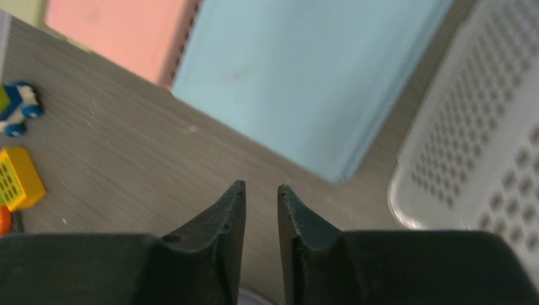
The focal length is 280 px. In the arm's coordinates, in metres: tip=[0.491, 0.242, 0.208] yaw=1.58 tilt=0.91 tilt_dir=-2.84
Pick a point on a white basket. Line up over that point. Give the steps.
White basket: at (464, 184)
Spot straight below the gripper: (317, 169)
Error right in the picture ≈ 0.123 m
Error up in the picture ≈ -0.003 m
Picture right, in the arm's axes = (cos(yaw), sin(yaw)) = (cos(1.58), sin(1.58)) = (-0.009, 1.000)
Picture up, in the arm's axes = (-sin(yaw), cos(yaw)) = (-1.000, -0.009)
Move = error right · picture right + error up · picture up = 0.123 · (-0.009, 1.000) + (-0.003) · (-1.000, -0.009) = (0.002, 0.123) m
New position = tip + move = (0.491, 0.242) + (0.002, 0.123) = (0.493, 0.365) m
Distance to move = √(0.002² + 0.123²) = 0.123 m
Already lined up (within 0.02 m)? 0.123 ≥ 0.02, so no
